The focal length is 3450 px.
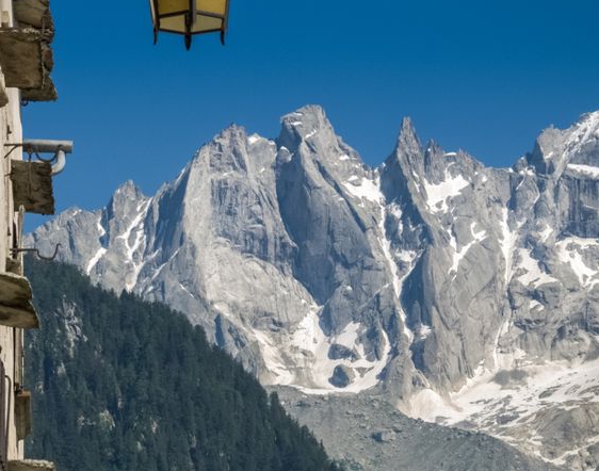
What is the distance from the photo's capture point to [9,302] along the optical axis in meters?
16.2

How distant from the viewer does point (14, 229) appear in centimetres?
3179

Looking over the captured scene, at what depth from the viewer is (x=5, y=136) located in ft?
88.2

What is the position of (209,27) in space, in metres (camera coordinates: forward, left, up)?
(14.43, 0.38, 0.87)

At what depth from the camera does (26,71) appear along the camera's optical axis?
2140cm

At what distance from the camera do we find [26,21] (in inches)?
1073

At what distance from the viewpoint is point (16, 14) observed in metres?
26.8

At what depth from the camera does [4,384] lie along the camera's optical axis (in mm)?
21707

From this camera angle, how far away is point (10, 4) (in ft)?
83.1

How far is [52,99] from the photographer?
111 ft
